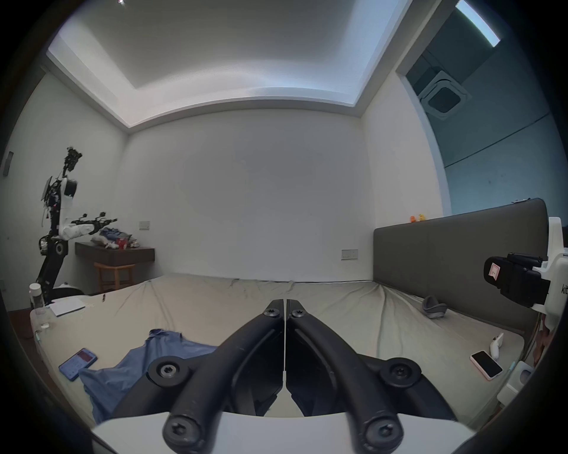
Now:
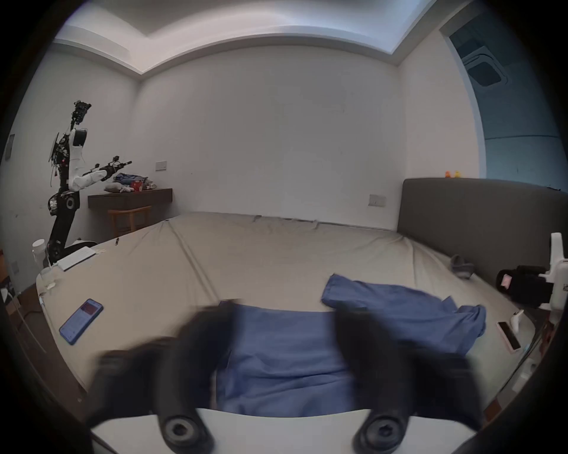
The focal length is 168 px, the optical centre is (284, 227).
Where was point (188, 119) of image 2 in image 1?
[170, 182]
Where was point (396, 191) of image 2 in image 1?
[368, 242]
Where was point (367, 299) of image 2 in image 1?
hidden
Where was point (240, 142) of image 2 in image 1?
[217, 208]
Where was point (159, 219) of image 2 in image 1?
[142, 278]
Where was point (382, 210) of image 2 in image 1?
[356, 262]
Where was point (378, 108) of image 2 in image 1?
[343, 165]
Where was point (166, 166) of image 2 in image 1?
[149, 226]
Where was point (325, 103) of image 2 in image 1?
[294, 166]
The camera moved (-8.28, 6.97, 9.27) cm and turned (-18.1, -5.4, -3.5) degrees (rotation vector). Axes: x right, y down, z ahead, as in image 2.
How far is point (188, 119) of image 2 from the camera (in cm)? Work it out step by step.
Match in image 1: (170, 182)
Lens distortion: too large to triangulate
Estimated depth: about 129.8 cm
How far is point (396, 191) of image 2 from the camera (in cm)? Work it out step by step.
Match in image 1: (368, 242)
Lens distortion: too large to triangulate
Estimated depth: about 134.2 cm
